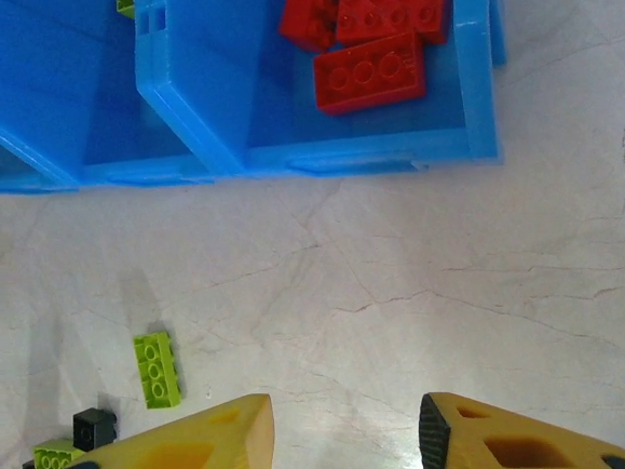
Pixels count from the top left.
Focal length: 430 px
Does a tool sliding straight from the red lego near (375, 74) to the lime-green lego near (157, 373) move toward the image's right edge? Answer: no
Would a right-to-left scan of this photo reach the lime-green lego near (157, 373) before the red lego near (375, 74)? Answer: no
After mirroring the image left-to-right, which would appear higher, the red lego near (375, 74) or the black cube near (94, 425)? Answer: the red lego
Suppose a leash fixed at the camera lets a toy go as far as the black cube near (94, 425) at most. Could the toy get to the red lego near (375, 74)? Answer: yes
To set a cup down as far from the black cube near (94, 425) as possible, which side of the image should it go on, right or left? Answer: right
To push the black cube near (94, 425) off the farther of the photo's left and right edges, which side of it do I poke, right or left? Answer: left
